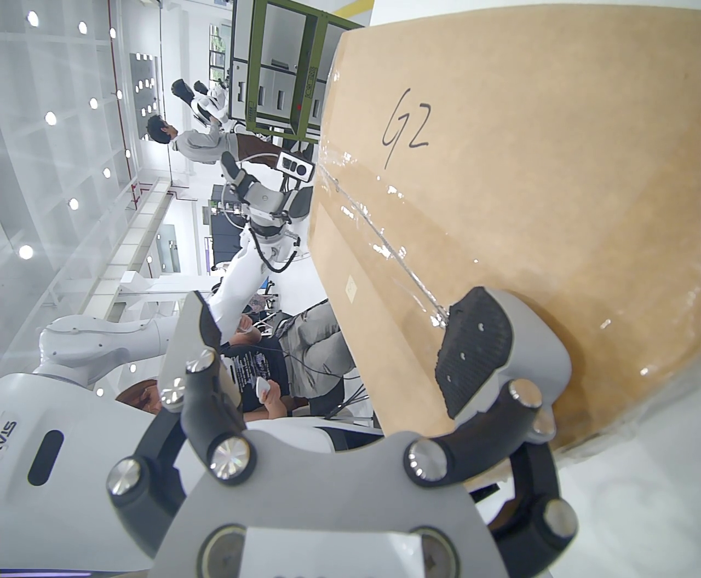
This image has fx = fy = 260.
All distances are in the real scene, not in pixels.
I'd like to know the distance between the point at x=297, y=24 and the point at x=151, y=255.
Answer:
About 5.35 m.
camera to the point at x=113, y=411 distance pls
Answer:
About 0.39 m.
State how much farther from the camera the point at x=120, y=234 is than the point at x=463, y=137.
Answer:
About 4.92 m.
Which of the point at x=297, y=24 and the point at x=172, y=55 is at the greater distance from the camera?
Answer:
The point at x=172, y=55.
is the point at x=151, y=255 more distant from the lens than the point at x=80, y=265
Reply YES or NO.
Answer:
YES.
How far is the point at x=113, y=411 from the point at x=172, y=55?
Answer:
About 6.81 m.
